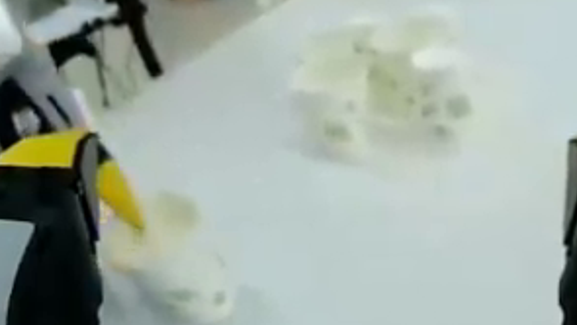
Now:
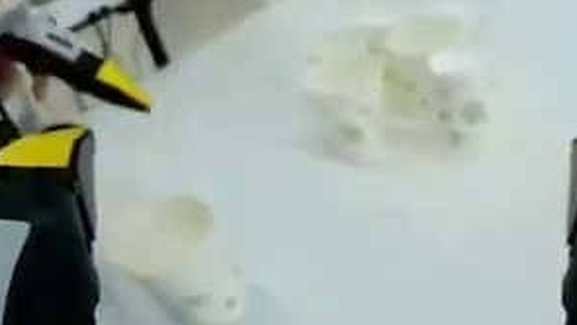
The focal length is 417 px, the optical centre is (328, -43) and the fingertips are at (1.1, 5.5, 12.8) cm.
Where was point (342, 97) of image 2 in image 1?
[325, 95]
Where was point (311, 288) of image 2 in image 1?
[300, 285]
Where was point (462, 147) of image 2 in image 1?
[448, 142]
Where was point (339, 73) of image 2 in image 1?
[324, 73]
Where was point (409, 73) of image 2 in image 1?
[394, 71]
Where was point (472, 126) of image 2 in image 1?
[457, 120]
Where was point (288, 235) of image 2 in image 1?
[277, 234]
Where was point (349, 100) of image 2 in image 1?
[332, 98]
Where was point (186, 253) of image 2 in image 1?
[172, 247]
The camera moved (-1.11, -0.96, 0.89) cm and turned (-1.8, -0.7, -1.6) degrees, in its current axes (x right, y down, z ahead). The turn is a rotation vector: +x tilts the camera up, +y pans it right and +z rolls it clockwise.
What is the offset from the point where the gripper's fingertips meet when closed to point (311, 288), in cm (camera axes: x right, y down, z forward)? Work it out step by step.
Match in image 1: (300, 285)
Lens distortion: too large to triangulate
Depth by eye ≈ 21.3 cm
Right of the camera ≈ -1.1 cm
Down from the camera ≈ 22.1 cm
Offset = (right, down, depth) - fingertips = (-1.1, 22.1, 21.3) - (1.1, 5.5, 12.8) = (-2.2, 16.6, 8.5) cm
If I closed now, would that point be between the fingertips? no
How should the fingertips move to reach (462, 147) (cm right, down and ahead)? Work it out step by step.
Match in image 1: (448, 142)
Lens distortion: too large to triangulate
Depth by eye ≈ 31.1 cm
Right of the camera ≈ 11.2 cm
Down from the camera ≈ 16.0 cm
Offset = (right, down, depth) - fingertips = (11.2, 16.0, 31.1) - (1.1, 5.5, 12.8) = (10.1, 10.5, 18.3) cm
If I closed now, would that point be between the fingertips? no
